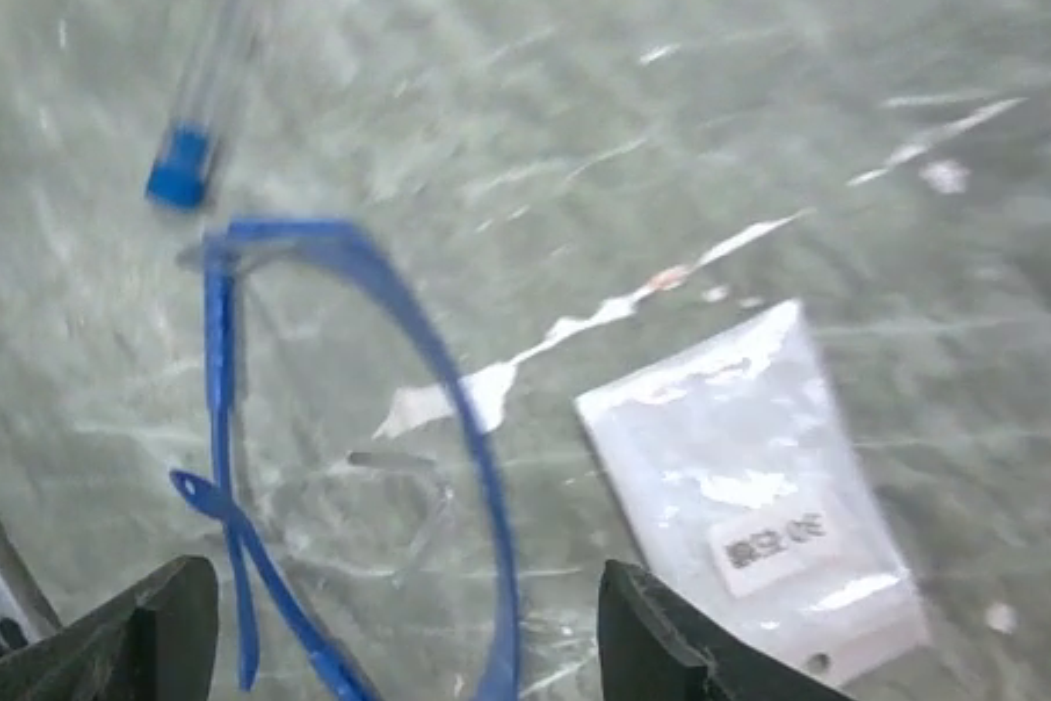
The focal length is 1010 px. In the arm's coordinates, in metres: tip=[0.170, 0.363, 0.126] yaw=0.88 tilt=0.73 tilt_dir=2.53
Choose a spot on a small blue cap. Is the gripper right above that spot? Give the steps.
Small blue cap: at (177, 179)
Where the gripper would land: (457, 467)
Offset right in the image ≈ -0.068 m
Offset up in the image ≈ 0.071 m
Image right, in the arm's axes = (cos(yaw), sin(yaw)) = (cos(0.88), sin(0.88)) = (0.637, 0.771)
Image up, in the arm's axes = (-sin(yaw), cos(yaw)) = (-0.771, 0.637)
Move = offset right × image right + offset up × image up = -0.068 × (0.637, 0.771) + 0.071 × (-0.771, 0.637) = (-0.098, -0.007) m
Target = tip + move = (0.170, 0.363) + (-0.098, -0.007) = (0.072, 0.356) m
Length of the move = √((-0.098)² + (-0.007)²) = 0.098 m
Lined up (within 0.02 m)? 0.098 ≥ 0.02, so no
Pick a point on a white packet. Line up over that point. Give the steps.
White packet: at (718, 425)
Where the gripper would land: (457, 467)
Offset right in the image ≈ 0.066 m
Offset up in the image ≈ 0.012 m
Image right, in the arm's axes = (cos(yaw), sin(yaw)) = (cos(0.88), sin(0.88)) = (0.637, 0.771)
Image up, in the arm's axes = (-sin(yaw), cos(yaw)) = (-0.771, 0.637)
Move = offset right × image right + offset up × image up = 0.066 × (0.637, 0.771) + 0.012 × (-0.771, 0.637) = (0.033, 0.059) m
Target = tip + move = (0.170, 0.363) + (0.033, 0.059) = (0.203, 0.422) m
Length of the move = √(0.033² + 0.059²) = 0.068 m
Lined up to begin with (within 0.02 m)? 0.068 ≥ 0.02, so no
